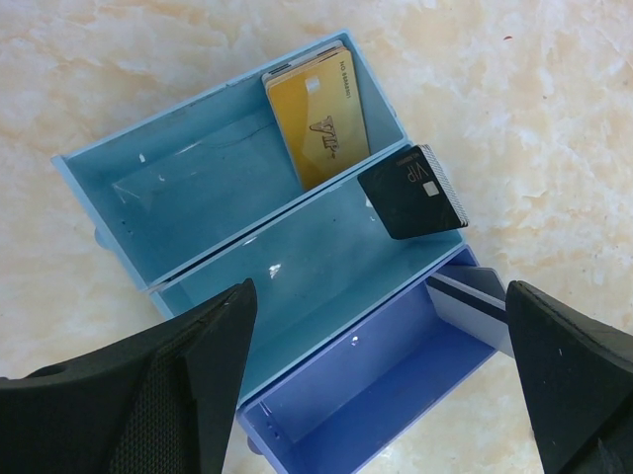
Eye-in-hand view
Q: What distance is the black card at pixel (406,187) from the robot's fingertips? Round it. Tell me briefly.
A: 14cm.
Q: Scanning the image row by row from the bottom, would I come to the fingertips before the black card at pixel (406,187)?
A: Yes.
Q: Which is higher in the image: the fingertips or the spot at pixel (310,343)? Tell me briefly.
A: In the image, the fingertips appear higher than the spot at pixel (310,343).
